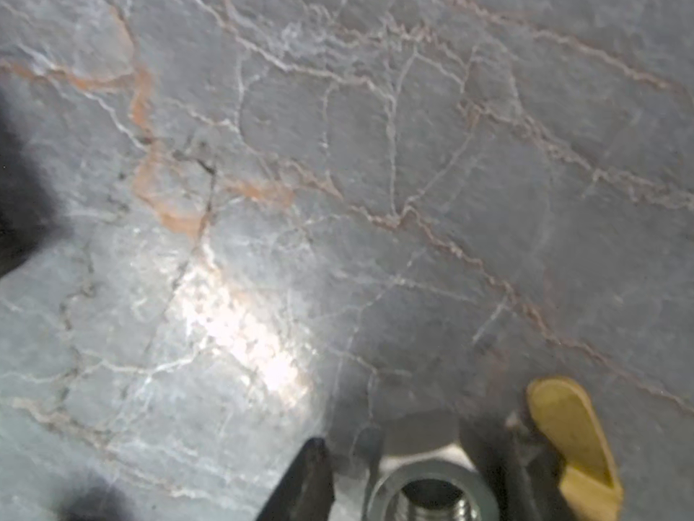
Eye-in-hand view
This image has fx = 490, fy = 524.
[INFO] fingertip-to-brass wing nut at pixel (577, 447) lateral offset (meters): 0.027 to the right
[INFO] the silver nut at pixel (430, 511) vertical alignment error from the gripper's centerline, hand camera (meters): 0.006 down
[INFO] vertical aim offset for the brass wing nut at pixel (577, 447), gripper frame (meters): 0.008 up
